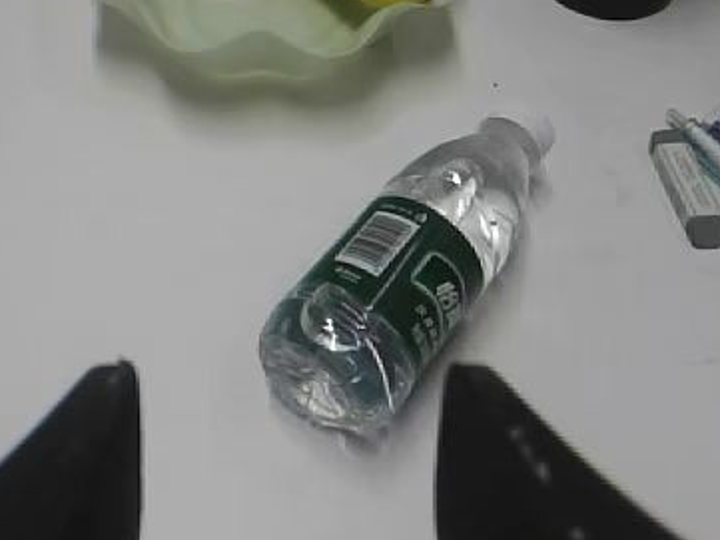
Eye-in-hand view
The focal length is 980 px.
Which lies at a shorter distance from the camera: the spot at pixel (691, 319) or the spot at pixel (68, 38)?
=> The closer one is the spot at pixel (691, 319).
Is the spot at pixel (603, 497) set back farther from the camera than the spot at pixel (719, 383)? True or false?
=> false
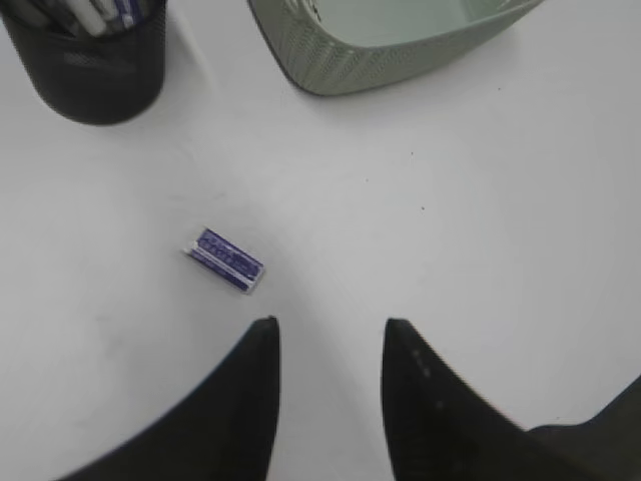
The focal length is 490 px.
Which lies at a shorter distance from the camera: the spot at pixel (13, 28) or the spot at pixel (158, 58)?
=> The closer one is the spot at pixel (13, 28).
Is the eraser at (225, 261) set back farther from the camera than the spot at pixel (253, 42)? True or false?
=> false
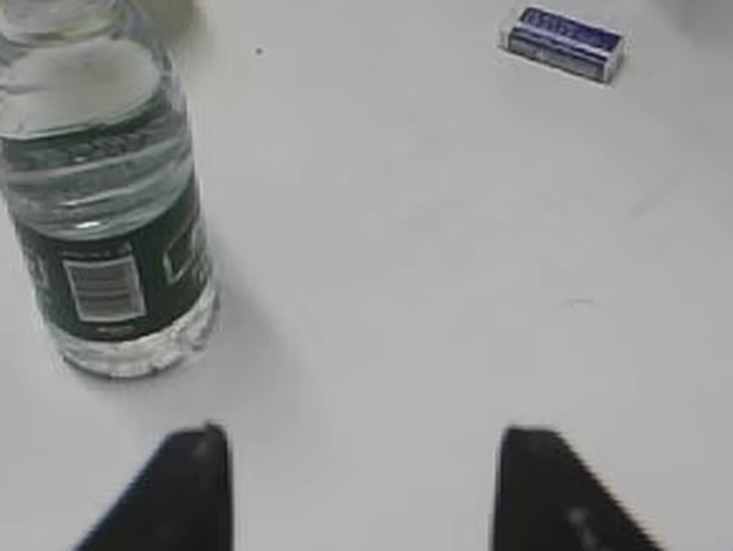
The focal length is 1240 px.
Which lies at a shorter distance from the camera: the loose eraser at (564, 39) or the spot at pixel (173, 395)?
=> The closer one is the spot at pixel (173, 395).
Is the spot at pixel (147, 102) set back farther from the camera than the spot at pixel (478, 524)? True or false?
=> false
